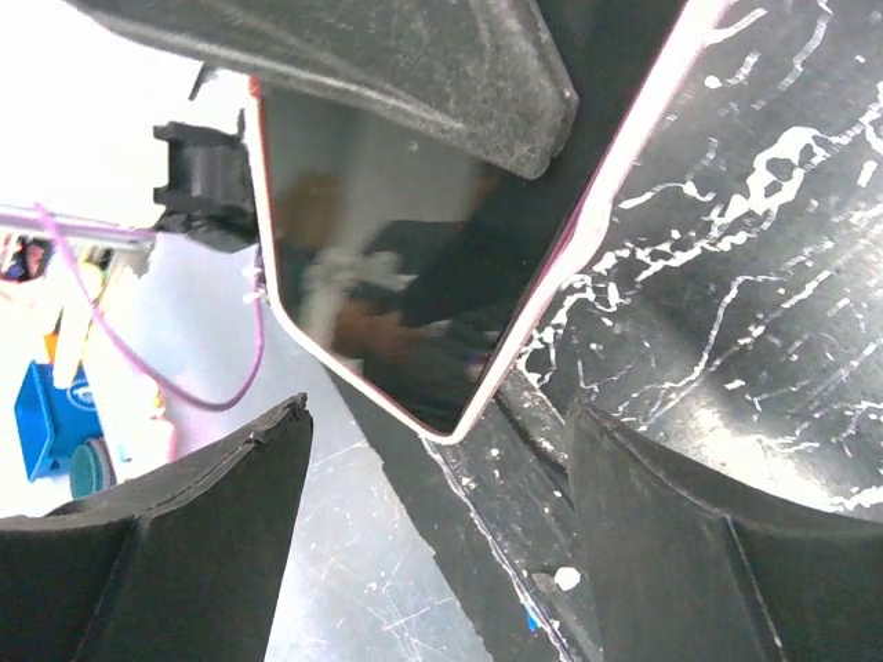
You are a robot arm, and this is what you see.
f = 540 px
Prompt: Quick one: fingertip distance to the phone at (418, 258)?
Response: 5.1 cm

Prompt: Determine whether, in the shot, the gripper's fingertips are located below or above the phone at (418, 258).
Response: below

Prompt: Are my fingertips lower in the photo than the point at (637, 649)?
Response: no

